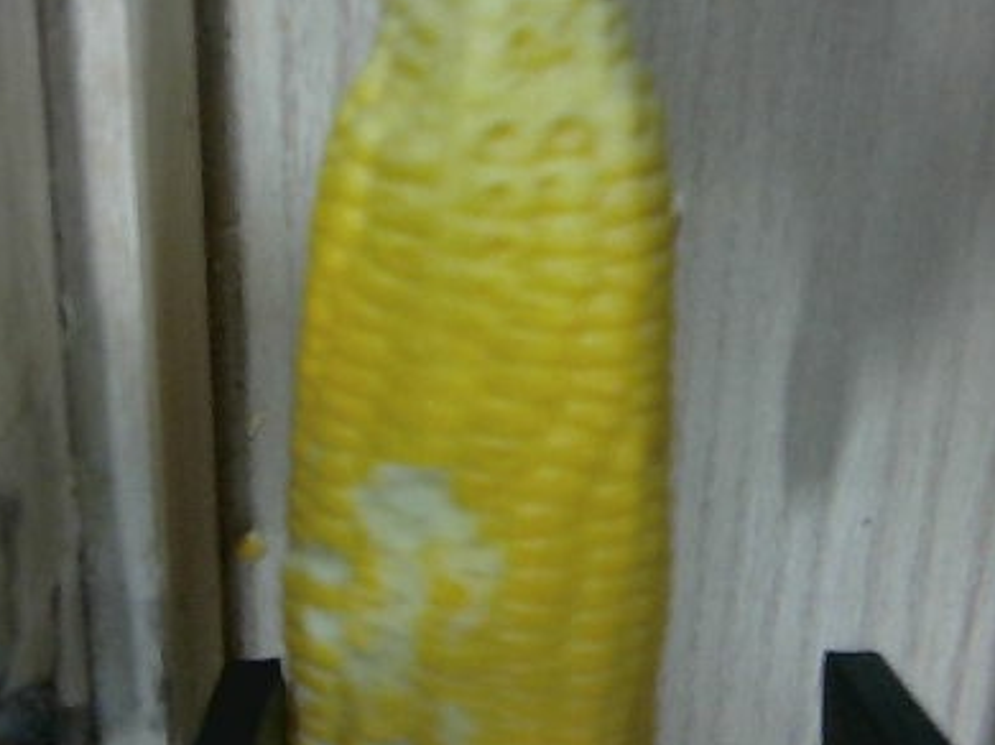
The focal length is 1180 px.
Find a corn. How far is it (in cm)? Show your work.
Position in the image: (488, 435)
Edge pixels: (303, 323), (670, 329)
Size in pixels = √((670 - 303)² + (329 - 323)²) = 367 px
True size ≈ 4.0 cm
Depth = focal length × true size / size in pixels = 1180 × 4.0 / 367 = 12.9 cm
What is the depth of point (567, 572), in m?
0.126
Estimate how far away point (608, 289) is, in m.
0.123
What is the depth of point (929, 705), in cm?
23.4
